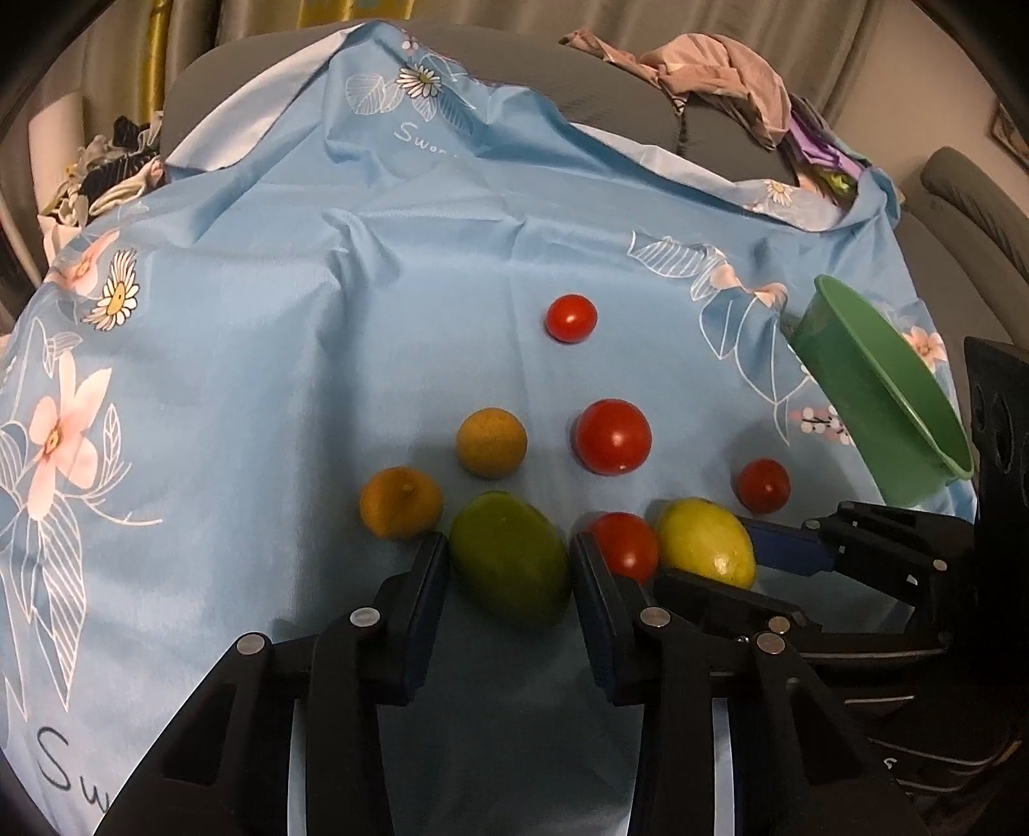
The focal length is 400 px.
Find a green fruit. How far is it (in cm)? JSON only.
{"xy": [509, 555], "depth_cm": 10.3}
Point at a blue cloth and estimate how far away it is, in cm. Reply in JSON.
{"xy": [294, 320], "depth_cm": 13.9}
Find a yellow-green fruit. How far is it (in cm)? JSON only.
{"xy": [701, 538], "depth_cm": 12.1}
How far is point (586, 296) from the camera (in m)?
0.237
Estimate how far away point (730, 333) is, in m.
0.243
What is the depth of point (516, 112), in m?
0.349
